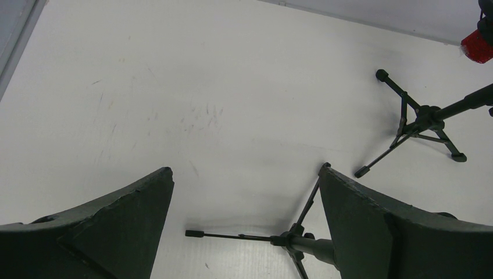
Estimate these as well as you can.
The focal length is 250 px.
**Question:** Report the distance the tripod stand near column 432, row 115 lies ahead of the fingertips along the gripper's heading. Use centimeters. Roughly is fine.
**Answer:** 16

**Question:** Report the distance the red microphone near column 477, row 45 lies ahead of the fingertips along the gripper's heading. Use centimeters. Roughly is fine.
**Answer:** 19

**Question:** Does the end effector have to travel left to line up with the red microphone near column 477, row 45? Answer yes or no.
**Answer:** No

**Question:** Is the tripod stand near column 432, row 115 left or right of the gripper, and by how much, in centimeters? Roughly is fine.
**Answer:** right 25

